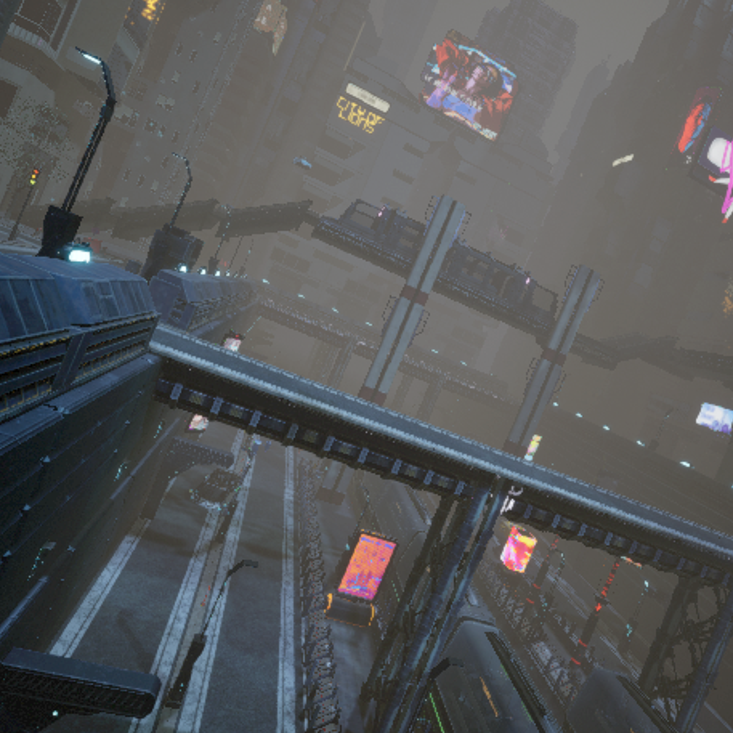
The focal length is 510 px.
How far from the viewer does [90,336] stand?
10.8 m

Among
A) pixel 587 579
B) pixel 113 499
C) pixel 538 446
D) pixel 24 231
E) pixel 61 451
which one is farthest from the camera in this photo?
pixel 538 446

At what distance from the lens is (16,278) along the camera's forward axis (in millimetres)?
8476

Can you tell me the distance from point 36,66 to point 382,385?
36.6 meters

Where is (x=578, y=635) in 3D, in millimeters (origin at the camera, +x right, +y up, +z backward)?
(15619, -19569, -37301)

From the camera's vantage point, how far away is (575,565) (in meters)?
50.7

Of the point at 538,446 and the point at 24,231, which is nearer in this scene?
the point at 24,231

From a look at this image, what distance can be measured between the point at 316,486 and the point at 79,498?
1319 inches

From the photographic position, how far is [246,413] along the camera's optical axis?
18222 mm

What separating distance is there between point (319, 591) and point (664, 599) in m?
27.2

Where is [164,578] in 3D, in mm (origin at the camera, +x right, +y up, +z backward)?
(-9634, -10206, -26903)

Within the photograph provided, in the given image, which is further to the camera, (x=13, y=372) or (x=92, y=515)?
(x=92, y=515)

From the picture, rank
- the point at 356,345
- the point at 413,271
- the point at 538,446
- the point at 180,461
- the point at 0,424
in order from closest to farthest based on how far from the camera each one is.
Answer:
the point at 0,424, the point at 180,461, the point at 413,271, the point at 538,446, the point at 356,345

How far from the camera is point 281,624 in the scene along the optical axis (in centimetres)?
2664

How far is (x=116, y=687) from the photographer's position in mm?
13769

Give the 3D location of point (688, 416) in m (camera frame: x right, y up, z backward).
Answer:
(41.36, -6.31, -62.11)

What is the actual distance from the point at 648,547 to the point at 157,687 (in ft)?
62.0

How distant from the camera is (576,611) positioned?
41.4 metres

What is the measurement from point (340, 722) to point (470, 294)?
105 feet

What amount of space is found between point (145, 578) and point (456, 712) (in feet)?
50.8

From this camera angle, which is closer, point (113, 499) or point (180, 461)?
point (113, 499)

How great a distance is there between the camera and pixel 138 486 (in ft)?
82.1

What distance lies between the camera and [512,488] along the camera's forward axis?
815 inches
